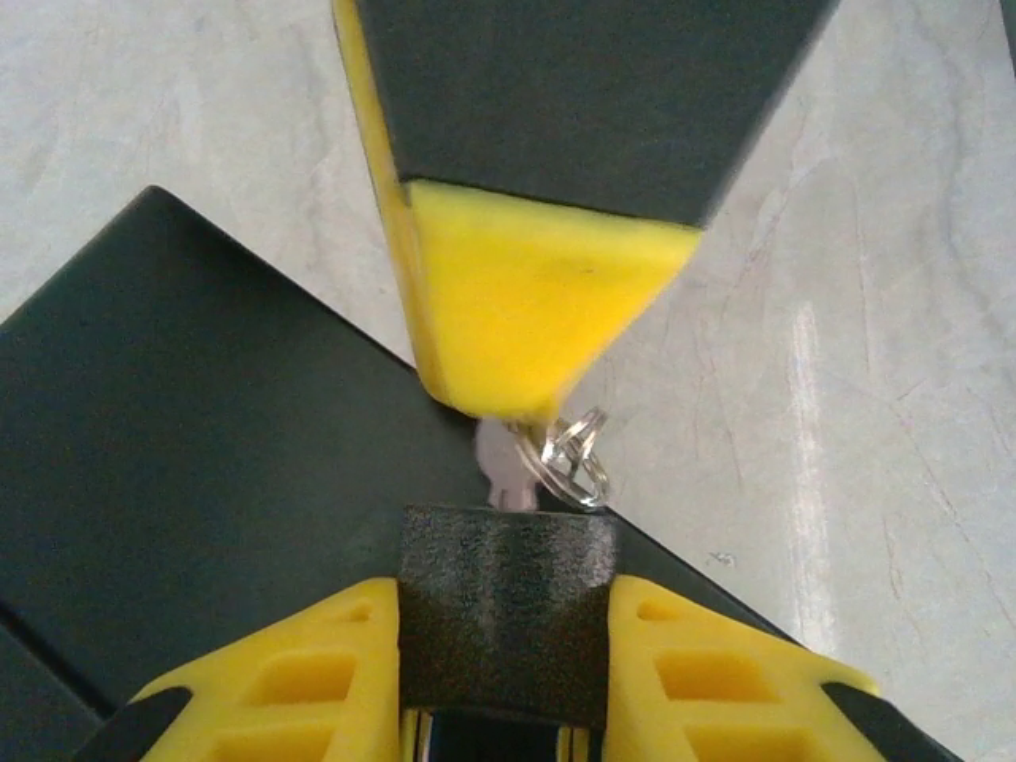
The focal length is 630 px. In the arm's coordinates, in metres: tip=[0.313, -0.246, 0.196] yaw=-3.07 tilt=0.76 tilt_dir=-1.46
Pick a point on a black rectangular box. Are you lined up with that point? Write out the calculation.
Black rectangular box: pixel (191, 477)
Spot straight below the gripper: (504, 618)
Gap right in the image ≈ -0.052 m
Gap up in the image ≈ 0.022 m
Image right, in the arm's axes = (cos(yaw), sin(yaw)) = (cos(-3.07), sin(-3.07)) = (-0.997, -0.072)
Image up, in the arm's axes = (-sin(yaw), cos(yaw)) = (0.072, -0.997)
Move = gap right * image right + gap up * image up = -0.052 * (-0.997, -0.072) + 0.022 * (0.072, -0.997) = (0.053, -0.018) m
New position = tip + move = (0.313, -0.246) + (0.053, -0.018) = (0.366, -0.264) m
Length of the move = sqrt(0.053^2 + (-0.018)^2) = 0.056 m
Lined up (within 0.02 m)? 0.056 >= 0.02, so no
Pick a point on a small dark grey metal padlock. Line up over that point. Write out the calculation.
Small dark grey metal padlock: pixel (505, 572)
Spot straight below the gripper: (504, 618)
Gap right in the image ≈ 0.000 m
Gap up in the image ≈ 0.006 m
Image right, in the arm's axes = (cos(yaw), sin(yaw)) = (cos(-3.07), sin(-3.07)) = (-0.997, -0.072)
Image up, in the arm's axes = (-sin(yaw), cos(yaw)) = (0.072, -0.997)
Move = gap right * image right + gap up * image up = 0.000 * (-0.997, -0.072) + 0.006 * (0.072, -0.997) = (0.000, -0.006) m
New position = tip + move = (0.313, -0.246) + (0.000, -0.006) = (0.313, -0.252) m
Length of the move = sqrt(0.000^2 + (-0.006)^2) = 0.006 m
Already lined up (within 0.02 m)? 0.006 < 0.02, so yes
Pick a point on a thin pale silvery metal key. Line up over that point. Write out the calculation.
Thin pale silvery metal key: pixel (505, 464)
Spot straight below the gripper: (504, 618)
Gap right in the image ≈ 0.001 m
Gap up in the image ≈ 0.023 m
Image right, in the arm's axes = (cos(yaw), sin(yaw)) = (cos(-3.07), sin(-3.07)) = (-0.997, -0.072)
Image up, in the arm's axes = (-sin(yaw), cos(yaw)) = (0.072, -0.997)
Move = gap right * image right + gap up * image up = 0.001 * (-0.997, -0.072) + 0.023 * (0.072, -0.997) = (0.001, -0.023) m
New position = tip + move = (0.313, -0.246) + (0.001, -0.023) = (0.314, -0.269) m
Length of the move = sqrt(0.001^2 + (-0.023)^2) = 0.023 m
Already lined up (within 0.02 m)? 0.023 >= 0.02, so no
